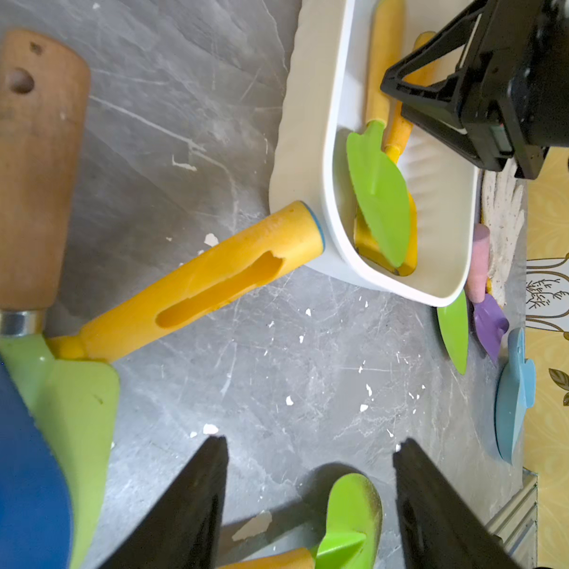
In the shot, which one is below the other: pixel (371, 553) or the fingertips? pixel (371, 553)
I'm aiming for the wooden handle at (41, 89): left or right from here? left
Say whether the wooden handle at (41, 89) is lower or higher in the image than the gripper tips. higher
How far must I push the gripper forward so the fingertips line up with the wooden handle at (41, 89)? around 4.7 cm
